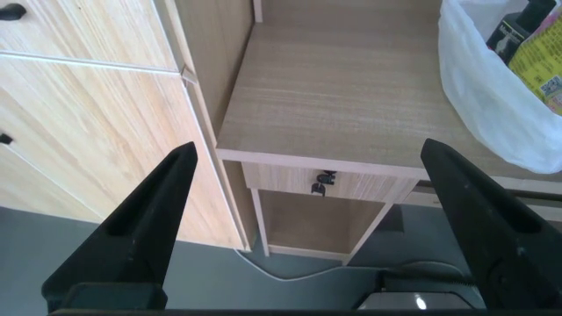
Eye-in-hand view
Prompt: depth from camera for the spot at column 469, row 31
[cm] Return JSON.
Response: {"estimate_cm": 40}

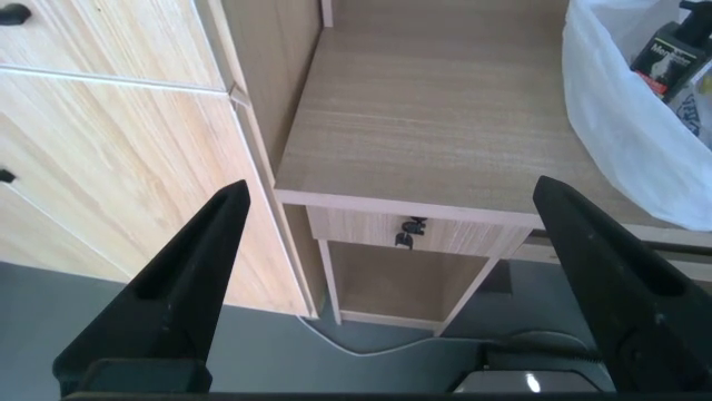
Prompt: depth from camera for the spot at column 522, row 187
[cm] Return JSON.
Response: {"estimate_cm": 42}

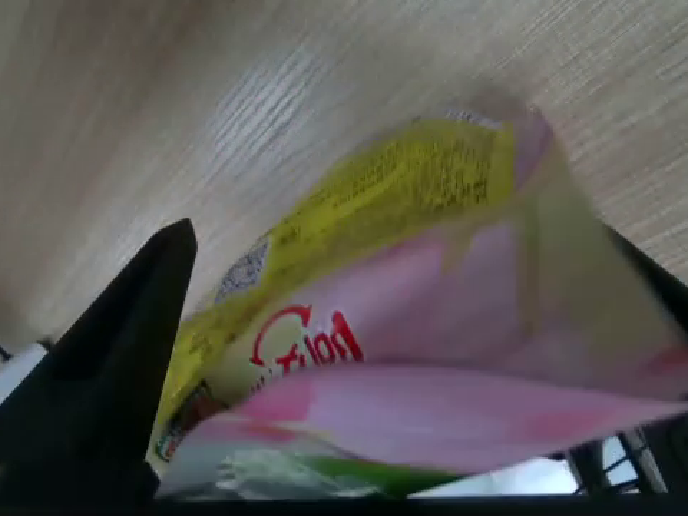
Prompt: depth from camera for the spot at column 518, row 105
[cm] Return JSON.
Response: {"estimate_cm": 18}

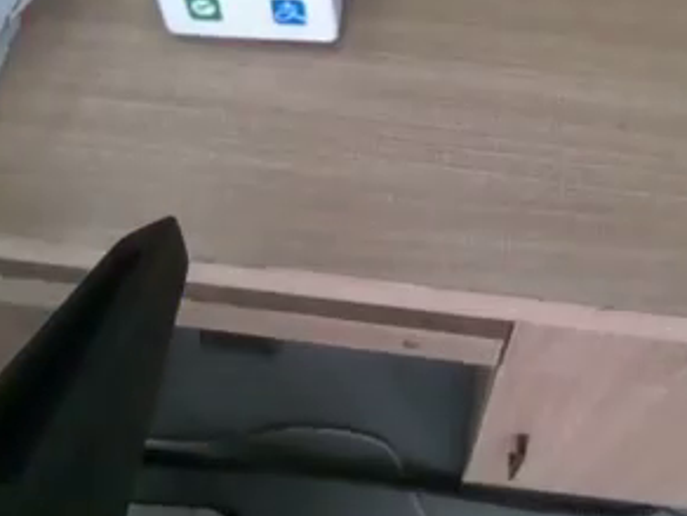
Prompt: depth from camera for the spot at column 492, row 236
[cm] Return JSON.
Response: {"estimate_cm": 37}

